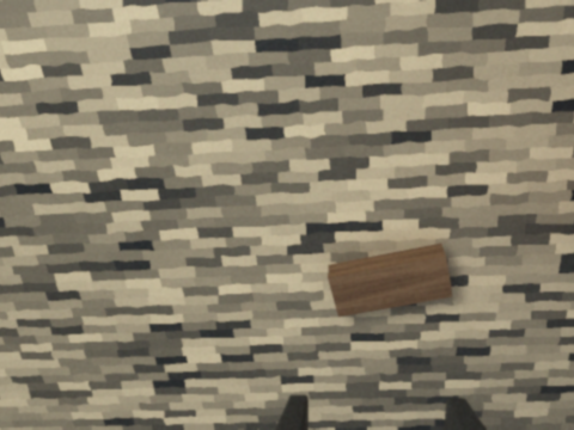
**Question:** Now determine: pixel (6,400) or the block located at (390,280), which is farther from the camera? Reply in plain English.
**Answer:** Checking pixel (6,400) against the block located at (390,280), the farther from the camera turns out to be pixel (6,400).

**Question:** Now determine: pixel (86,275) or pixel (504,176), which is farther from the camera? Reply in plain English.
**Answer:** Checking pixel (86,275) against pixel (504,176), the farther from the camera turns out to be pixel (86,275).

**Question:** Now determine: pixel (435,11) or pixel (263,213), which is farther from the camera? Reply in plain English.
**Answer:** Checking pixel (435,11) against pixel (263,213), the farther from the camera turns out to be pixel (263,213).

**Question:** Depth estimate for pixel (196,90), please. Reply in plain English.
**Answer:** The image puts pixel (196,90) at a depth of 0.42m.

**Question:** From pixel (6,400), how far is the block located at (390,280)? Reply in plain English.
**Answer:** Taking depth into account, pixel (6,400) and the block located at (390,280) are 0.39m apart.

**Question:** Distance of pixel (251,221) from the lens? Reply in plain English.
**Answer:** The range from the camera to pixel (251,221) is 0.46m.

